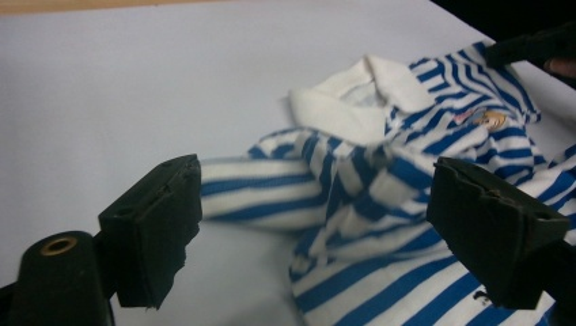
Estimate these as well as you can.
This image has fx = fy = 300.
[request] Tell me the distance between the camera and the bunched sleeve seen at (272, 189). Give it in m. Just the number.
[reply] 0.180
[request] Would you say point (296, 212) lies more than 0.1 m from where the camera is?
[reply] Yes.
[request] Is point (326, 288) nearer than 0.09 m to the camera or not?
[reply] No.
